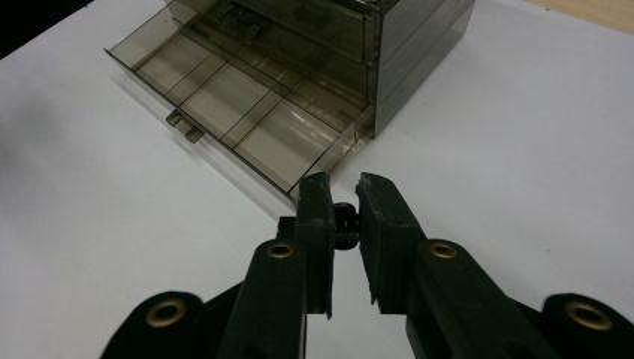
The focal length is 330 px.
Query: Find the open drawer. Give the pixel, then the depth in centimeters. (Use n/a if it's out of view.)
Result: (223, 103), 26.7 centimetres
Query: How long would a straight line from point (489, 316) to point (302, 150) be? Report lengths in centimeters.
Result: 19.3 centimetres
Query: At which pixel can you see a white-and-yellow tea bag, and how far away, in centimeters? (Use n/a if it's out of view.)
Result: n/a
